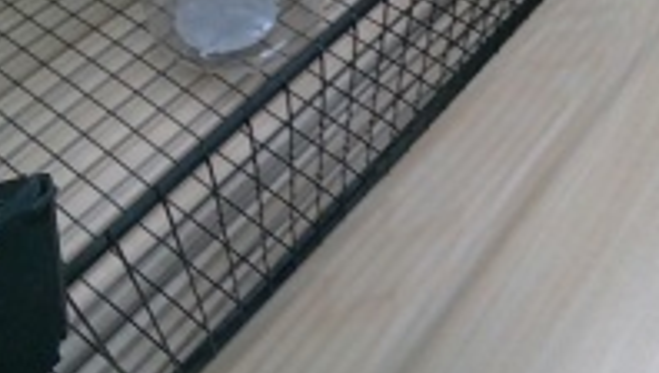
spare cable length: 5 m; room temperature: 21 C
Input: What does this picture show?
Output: A dark wire mesh structure with a round, clear or whitish object on it, above a pale wood-grain surface, with a dark shape at the left edge.
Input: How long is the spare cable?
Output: The spare cable is 5 m long.
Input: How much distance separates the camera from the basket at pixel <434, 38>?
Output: Its depth is about 0.310 m.
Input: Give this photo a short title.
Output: Close-up of dark wire mesh
